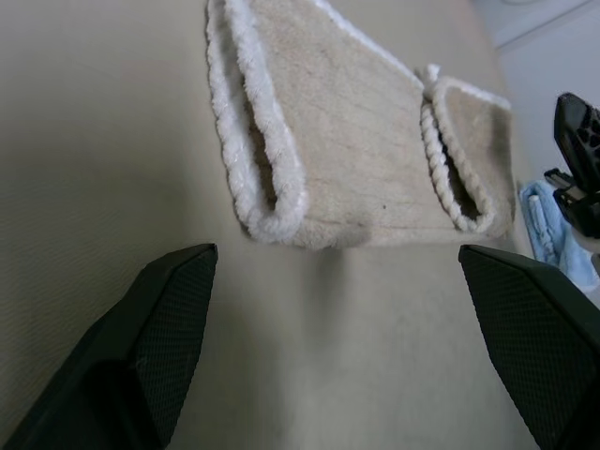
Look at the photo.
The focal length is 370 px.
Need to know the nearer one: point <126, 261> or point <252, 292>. Point <126, 261>.
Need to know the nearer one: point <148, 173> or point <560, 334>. Point <560, 334>.
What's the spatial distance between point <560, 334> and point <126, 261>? About 9.2 centimetres.
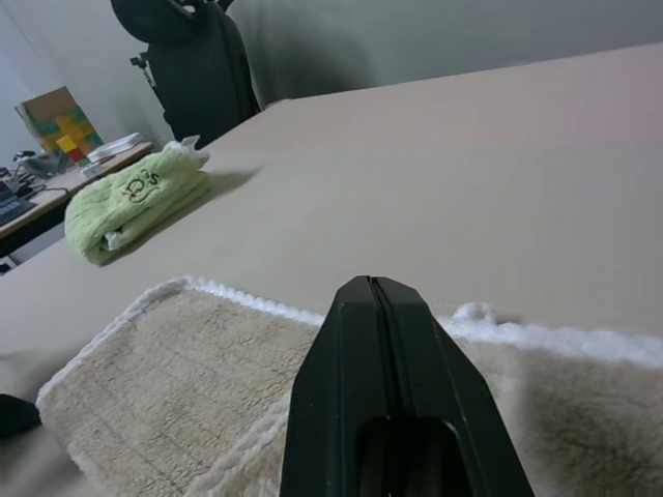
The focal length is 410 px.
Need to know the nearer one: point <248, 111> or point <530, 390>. Point <530, 390>.
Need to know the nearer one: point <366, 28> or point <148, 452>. Point <148, 452>.
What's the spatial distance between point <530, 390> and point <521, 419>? About 1.1 centimetres.
